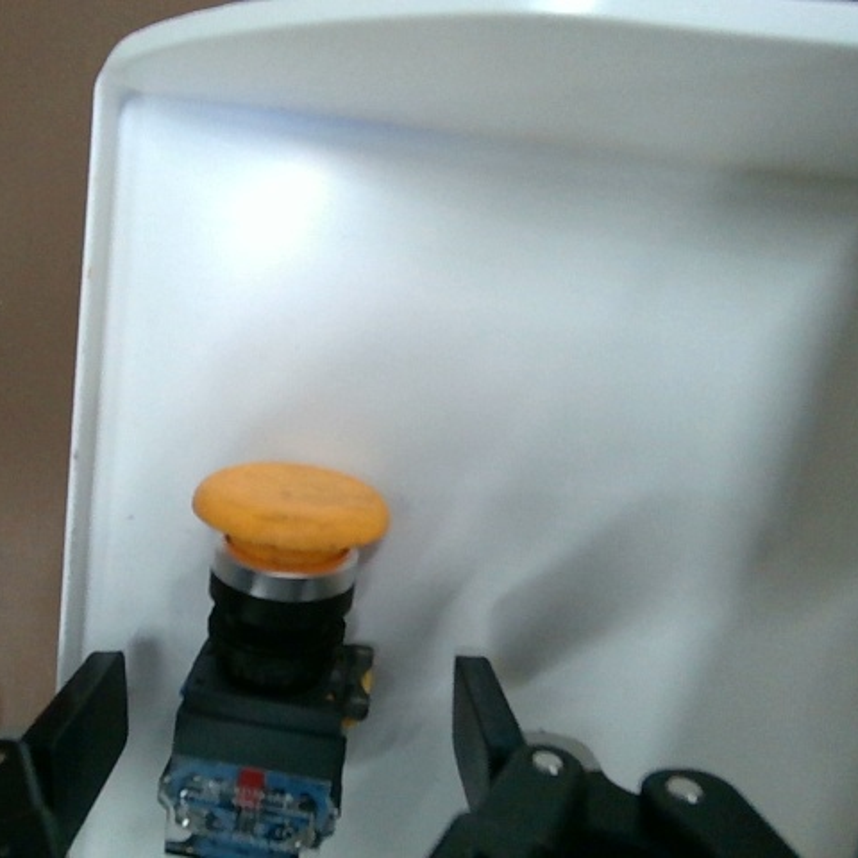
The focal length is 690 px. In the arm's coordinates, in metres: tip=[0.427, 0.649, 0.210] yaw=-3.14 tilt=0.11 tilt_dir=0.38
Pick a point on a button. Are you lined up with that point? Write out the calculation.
Button: at (288, 590)
Going straight down, the gripper lands at: (295, 683)
Error right in the image: about 0.002 m
Error up in the image: about 0.030 m
Image right, in the arm's axes = (cos(yaw), sin(yaw)) = (cos(-3.14), sin(-3.14)) = (-1.000, -0.002)
Image up, in the arm's axes = (-sin(yaw), cos(yaw)) = (0.002, -1.000)
Move = error right * image right + error up * image up = 0.002 * (-1.000, -0.002) + 0.030 * (0.002, -1.000) = (-0.002, -0.030) m
New position = tip + move = (0.427, 0.649) + (-0.002, -0.030) = (0.425, 0.619) m
Distance to move = sqrt((-0.002)^2 + (-0.030)^2) = 0.030 m
Lined up (within 0.02 m)? 0.030 >= 0.02, so no
